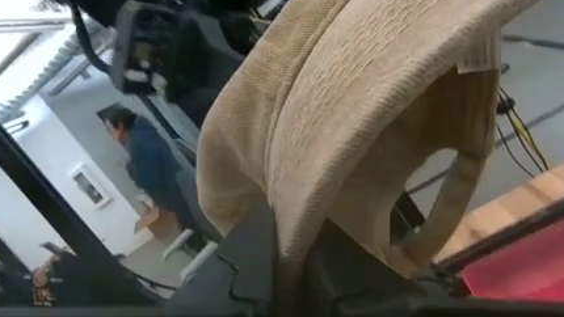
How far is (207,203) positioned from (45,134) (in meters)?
5.400

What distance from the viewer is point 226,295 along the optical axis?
61mm

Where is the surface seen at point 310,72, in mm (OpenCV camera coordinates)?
(6, -19, 97)

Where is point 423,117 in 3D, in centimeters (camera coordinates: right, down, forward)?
(4.8, -1.4, 15.3)

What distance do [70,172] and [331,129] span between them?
17.595 ft

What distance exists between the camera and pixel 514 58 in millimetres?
3778

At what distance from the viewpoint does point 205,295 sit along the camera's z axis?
6.0 cm

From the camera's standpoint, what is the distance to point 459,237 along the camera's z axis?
0.754 metres

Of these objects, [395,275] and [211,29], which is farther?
[211,29]

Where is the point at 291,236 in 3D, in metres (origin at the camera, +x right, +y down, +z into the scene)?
(0.002, 0.015, 0.085)

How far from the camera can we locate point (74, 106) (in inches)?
195.20

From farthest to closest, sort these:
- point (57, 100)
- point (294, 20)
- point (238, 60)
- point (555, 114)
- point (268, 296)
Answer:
point (57, 100) > point (555, 114) > point (238, 60) > point (294, 20) > point (268, 296)

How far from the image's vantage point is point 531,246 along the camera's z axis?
1.939 feet

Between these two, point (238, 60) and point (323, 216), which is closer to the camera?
point (323, 216)

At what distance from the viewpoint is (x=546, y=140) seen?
2.497 meters

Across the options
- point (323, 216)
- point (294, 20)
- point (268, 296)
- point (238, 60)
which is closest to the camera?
point (268, 296)

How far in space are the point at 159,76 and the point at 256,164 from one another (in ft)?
0.575

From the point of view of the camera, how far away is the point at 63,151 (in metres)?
4.815

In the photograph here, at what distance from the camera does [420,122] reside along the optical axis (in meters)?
0.154

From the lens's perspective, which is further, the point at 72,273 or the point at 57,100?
the point at 57,100

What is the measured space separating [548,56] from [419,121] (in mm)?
3838

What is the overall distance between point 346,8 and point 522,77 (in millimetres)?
3757

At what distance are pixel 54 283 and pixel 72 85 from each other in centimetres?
391.6
